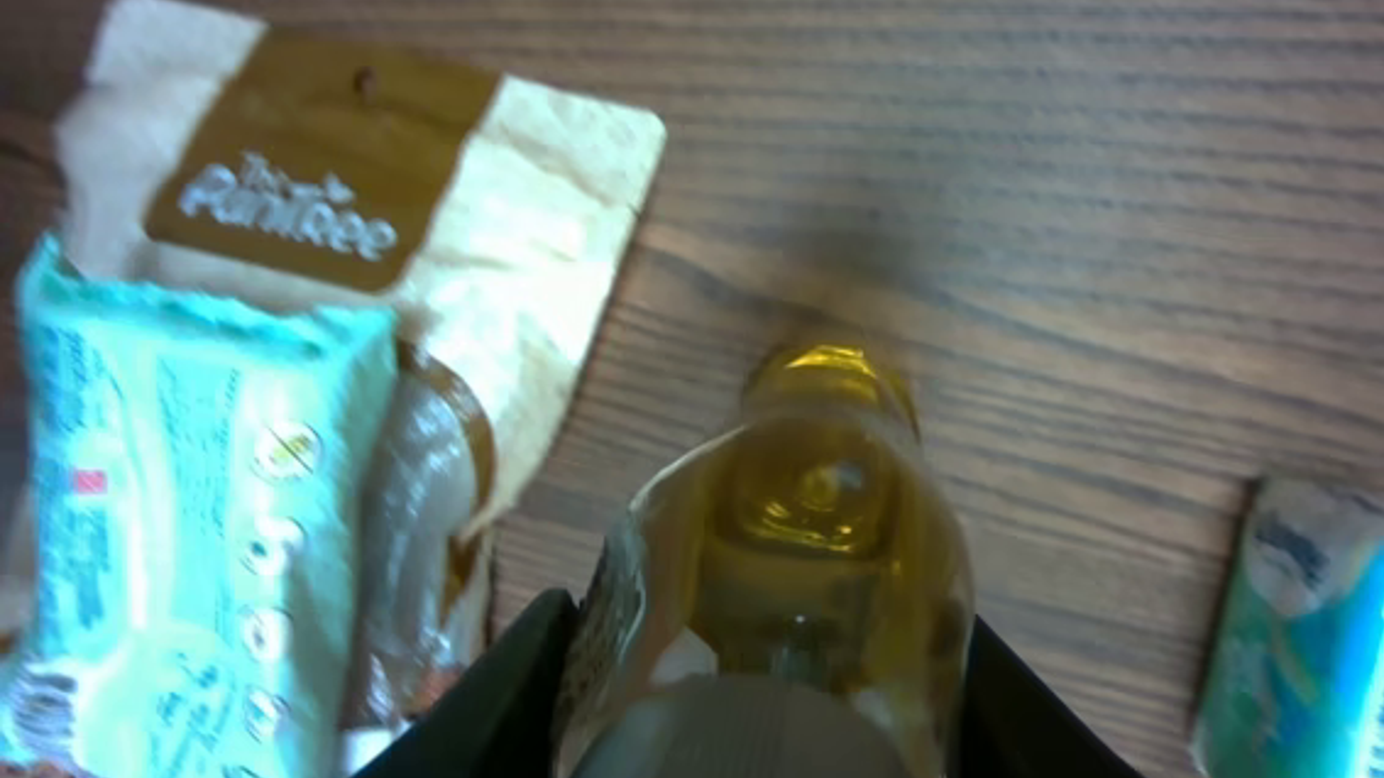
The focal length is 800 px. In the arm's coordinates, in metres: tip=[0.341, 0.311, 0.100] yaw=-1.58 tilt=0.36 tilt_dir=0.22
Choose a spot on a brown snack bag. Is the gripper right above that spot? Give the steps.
Brown snack bag: pixel (306, 170)
Where the gripper would land: (812, 450)
Offset right in the image: about -0.124 m
Offset up in the image: about 0.069 m
Image right, in the arm's axes = (cos(yaw), sin(yaw)) = (cos(-1.58), sin(-1.58)) = (-0.009, -1.000)
Image up, in the arm's axes = (-sin(yaw), cos(yaw)) = (1.000, -0.009)
Move = offset right * image right + offset up * image up = -0.124 * (-0.009, -1.000) + 0.069 * (1.000, -0.009) = (0.070, 0.123) m
New position = tip + move = (0.341, 0.311) + (0.070, 0.123) = (0.411, 0.434) m
Length of the move = sqrt(0.070^2 + 0.123^2) = 0.142 m
Lined up (within 0.02 m)? 0.142 >= 0.02, so no
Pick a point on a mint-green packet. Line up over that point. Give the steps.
Mint-green packet: pixel (1377, 617)
Where the gripper would land: (812, 450)
Offset right in the image: about 0.103 m
Offset up in the image: about -0.016 m
Image right, in the arm's axes = (cos(yaw), sin(yaw)) = (cos(-1.58), sin(-1.58)) = (-0.009, -1.000)
Image up, in the arm's axes = (-sin(yaw), cos(yaw)) = (1.000, -0.009)
Move = offset right * image right + offset up * image up = 0.103 * (-0.009, -1.000) + (-0.016) * (1.000, -0.009) = (-0.017, -0.103) m
New position = tip + move = (0.341, 0.311) + (-0.017, -0.103) = (0.324, 0.208) m
Length of the move = sqrt((-0.017)^2 + (-0.103)^2) = 0.104 m
Lined up before moving (within 0.02 m)? 0.104 >= 0.02, so no
